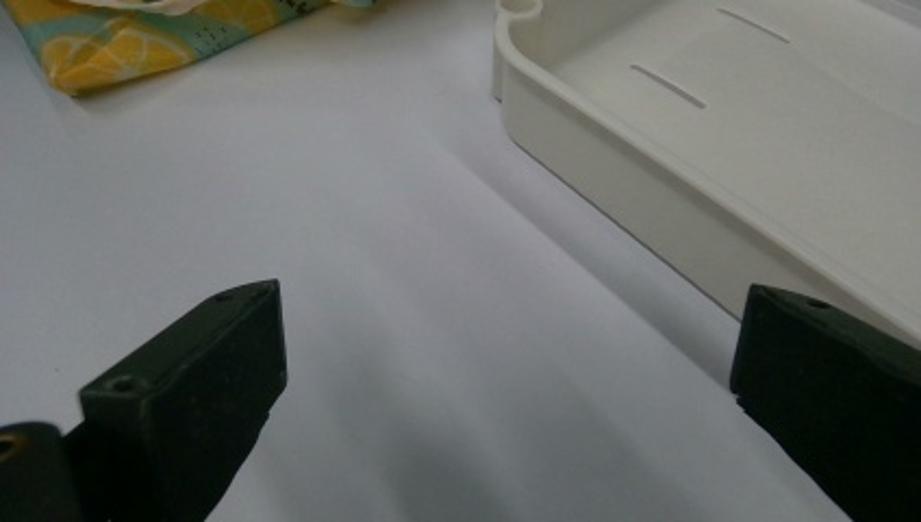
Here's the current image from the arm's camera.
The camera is 13.0 cm above the table.
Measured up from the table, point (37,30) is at 2.1 cm.
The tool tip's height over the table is 2.9 cm.
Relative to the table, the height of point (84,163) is 0.0 cm.
